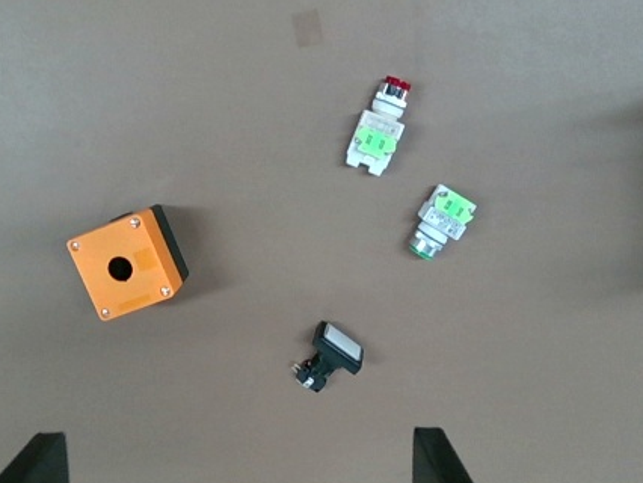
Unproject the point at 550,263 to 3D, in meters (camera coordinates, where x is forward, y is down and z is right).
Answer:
(0.557, 0.020, 0.210)

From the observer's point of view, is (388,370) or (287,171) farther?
(388,370)

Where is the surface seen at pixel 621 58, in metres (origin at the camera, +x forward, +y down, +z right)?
(0.517, -0.159, 0.258)

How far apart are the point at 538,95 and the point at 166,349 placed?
41.9 cm

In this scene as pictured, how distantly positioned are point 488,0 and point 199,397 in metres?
0.457

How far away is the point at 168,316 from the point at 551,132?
1.293ft

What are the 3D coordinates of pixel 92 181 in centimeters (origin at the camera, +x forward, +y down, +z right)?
(53.5, -5.6, -21.6)

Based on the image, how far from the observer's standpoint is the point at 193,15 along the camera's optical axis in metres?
0.504

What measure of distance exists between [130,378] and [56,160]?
226mm

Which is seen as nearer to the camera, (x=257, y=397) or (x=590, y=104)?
(x=590, y=104)

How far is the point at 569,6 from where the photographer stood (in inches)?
19.96

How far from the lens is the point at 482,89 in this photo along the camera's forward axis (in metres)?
0.521

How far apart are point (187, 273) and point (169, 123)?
0.143 metres

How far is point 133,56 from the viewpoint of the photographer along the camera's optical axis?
1.676ft

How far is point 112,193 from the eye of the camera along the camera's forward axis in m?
0.538

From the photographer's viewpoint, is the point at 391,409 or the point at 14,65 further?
the point at 391,409

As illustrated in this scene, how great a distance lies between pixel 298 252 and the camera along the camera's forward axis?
1.811 feet

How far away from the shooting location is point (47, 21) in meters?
0.503

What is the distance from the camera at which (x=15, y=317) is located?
56.5 centimetres

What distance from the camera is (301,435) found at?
594mm

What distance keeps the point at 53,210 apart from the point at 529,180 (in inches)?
17.46
